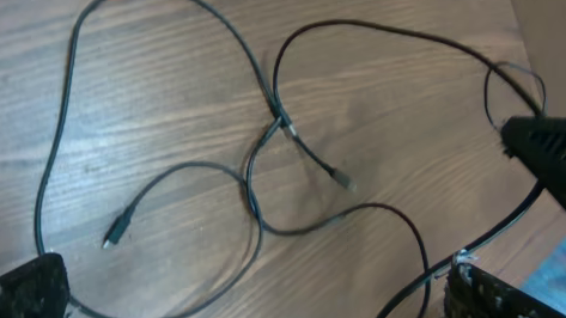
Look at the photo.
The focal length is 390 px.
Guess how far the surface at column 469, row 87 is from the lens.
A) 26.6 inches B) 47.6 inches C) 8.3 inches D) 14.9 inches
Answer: A
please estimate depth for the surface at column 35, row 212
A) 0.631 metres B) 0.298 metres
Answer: B
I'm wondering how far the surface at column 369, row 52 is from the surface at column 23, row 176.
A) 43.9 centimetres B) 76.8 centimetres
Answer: A
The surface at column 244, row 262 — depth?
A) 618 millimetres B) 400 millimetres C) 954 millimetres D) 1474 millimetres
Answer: B
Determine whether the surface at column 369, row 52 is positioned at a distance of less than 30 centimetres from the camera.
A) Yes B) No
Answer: B
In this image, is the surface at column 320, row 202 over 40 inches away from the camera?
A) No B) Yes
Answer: A
